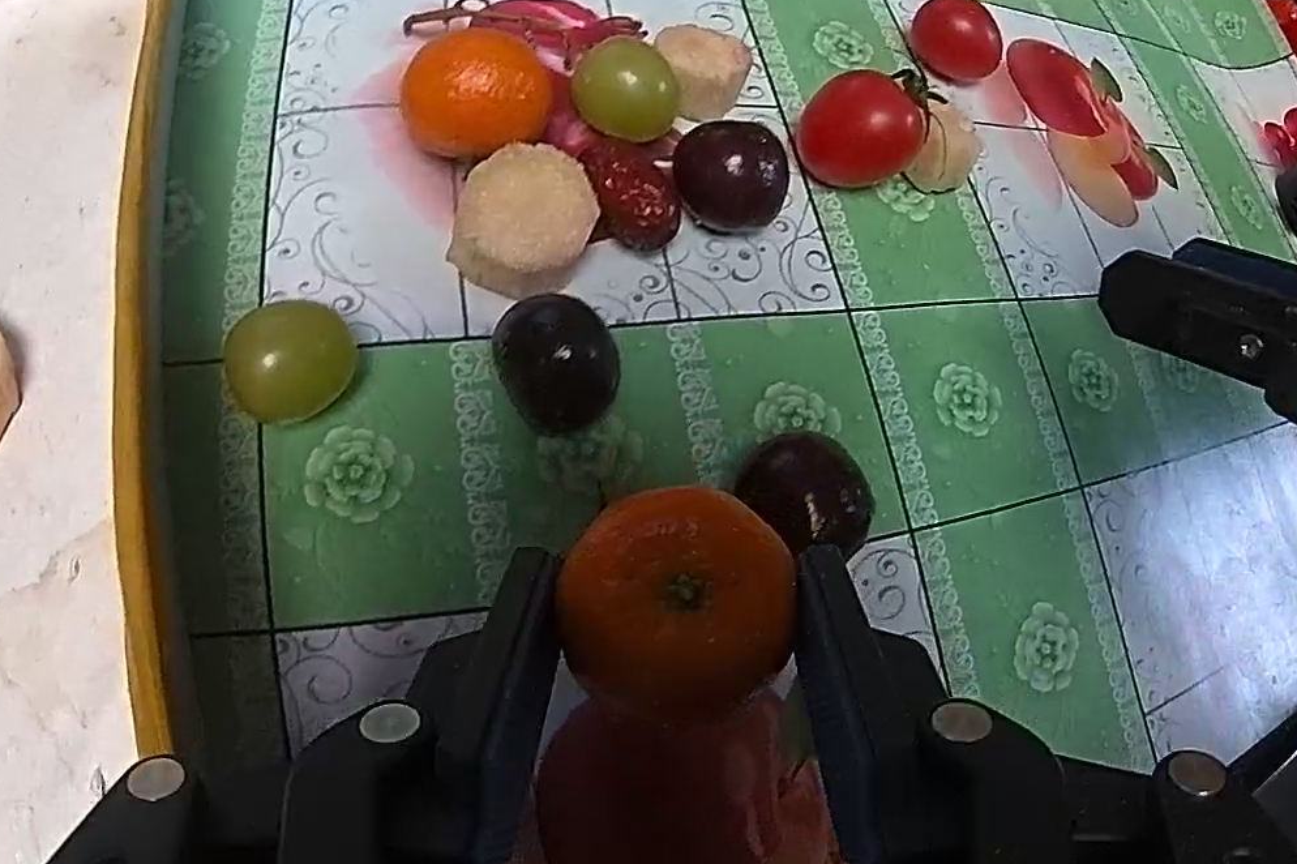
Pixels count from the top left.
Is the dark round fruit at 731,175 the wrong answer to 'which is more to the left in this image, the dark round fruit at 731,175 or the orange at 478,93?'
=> Yes.
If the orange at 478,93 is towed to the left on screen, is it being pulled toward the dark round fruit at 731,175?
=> No.
